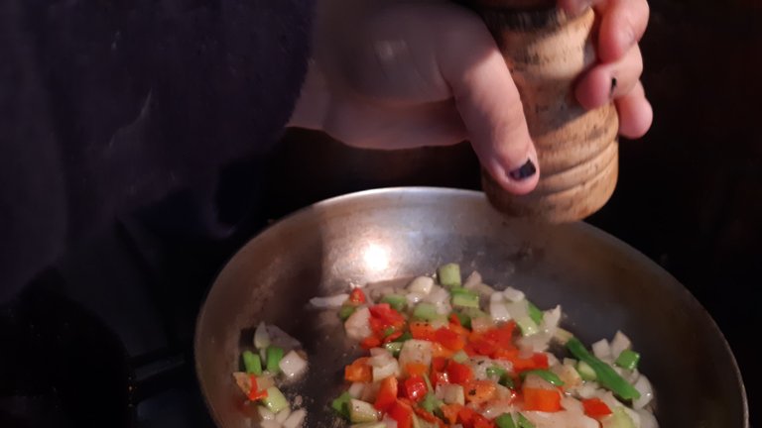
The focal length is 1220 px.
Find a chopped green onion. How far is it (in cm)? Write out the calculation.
Location: (603, 372)
Edge pixels: (569, 341), (637, 398)
Size in the image = √((637 − 569)² + (398 − 341)²) = 89 px
Actual size ≈ 3.6 cm
Distance = focal length × actual size / size in the image = 1220 × 3.6 / 89 = 49.3 cm
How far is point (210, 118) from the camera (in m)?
0.411
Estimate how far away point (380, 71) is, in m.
0.431
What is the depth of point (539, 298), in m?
0.536
